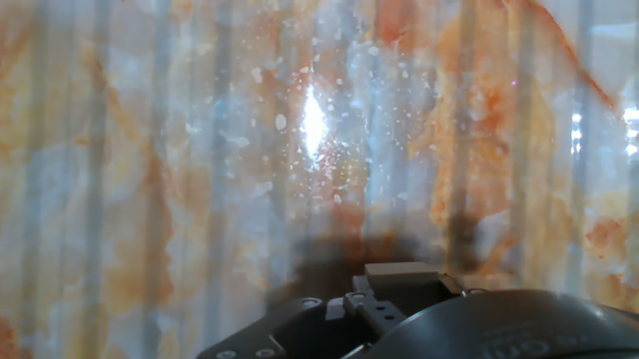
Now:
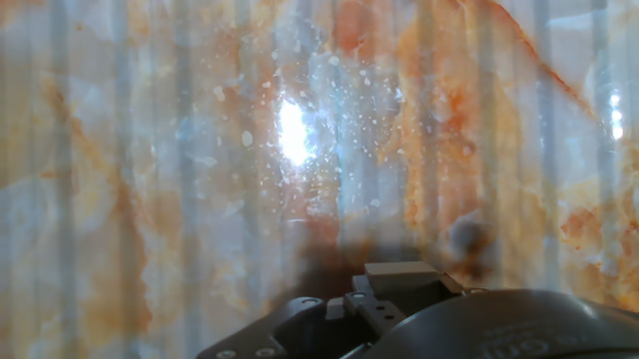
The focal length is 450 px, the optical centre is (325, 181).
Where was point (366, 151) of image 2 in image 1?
[398, 143]
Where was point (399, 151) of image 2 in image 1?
[431, 146]
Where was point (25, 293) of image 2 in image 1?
[50, 257]
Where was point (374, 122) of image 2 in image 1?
[409, 115]
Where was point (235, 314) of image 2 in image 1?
[255, 294]
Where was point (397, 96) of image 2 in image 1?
[434, 91]
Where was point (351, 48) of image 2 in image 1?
[392, 39]
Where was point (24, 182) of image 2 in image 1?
[57, 147]
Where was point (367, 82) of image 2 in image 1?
[405, 74]
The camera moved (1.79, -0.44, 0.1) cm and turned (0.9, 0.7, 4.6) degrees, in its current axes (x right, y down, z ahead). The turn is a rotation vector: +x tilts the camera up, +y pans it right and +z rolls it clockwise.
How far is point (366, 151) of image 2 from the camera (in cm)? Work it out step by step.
Match in image 1: (398, 143)
Lens distortion: small
Without the rotation = (398, 143) rotated by (-0.9, -0.7, -4.6) degrees = (389, 145)
Disparity in x = 389 - 366 = 23 px
Pixels from centre = 389 - 325 = 64 px
Depth = (focal length * move right - pixels from centre * move ahead) / disparity = (450 * 1.79 - 64 * 0.1) / 23 = (805.5 - 6.4) / 23 = 799.1 / 23 = 34.7 cm
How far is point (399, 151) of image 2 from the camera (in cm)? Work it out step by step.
Match in image 1: (431, 146)
Lens distortion: small
Without the rotation = (431, 146) rotated by (-0.9, -0.7, -4.6) degrees = (422, 145)
Disparity in x = 422 - 399 = 23 px
Pixels from centre = 422 - 325 = 97 px
Depth = (focal length * move right - pixels from centre * move ahead) / disparity = (450 * 1.79 - 97 * 0.1) / 23 = (805.5 - 9.7) / 23 = 795.8 / 23 = 34.6 cm
